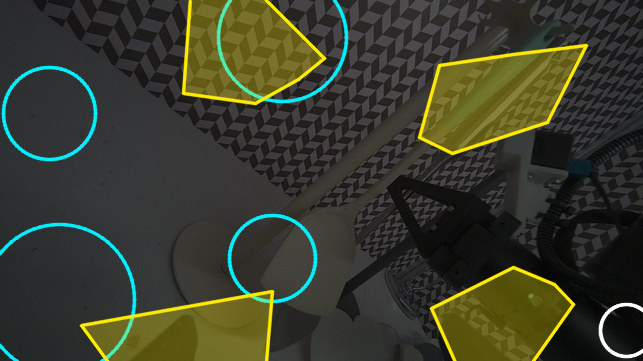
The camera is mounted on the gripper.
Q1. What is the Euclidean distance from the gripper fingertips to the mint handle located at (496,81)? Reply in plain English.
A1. The gap is 8.6 inches.

